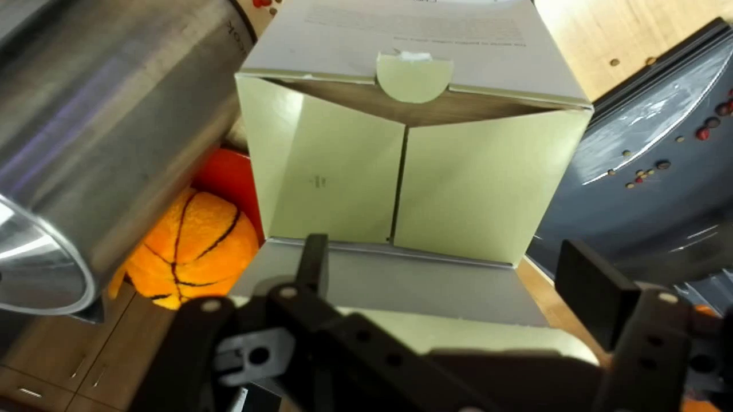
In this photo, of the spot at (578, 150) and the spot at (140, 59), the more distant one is the spot at (578, 150).
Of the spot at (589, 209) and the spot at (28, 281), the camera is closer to the spot at (28, 281).
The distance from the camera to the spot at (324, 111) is 7.4 inches.
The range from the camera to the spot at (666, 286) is 15.7 inches.
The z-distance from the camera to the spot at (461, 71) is 7.3 inches.
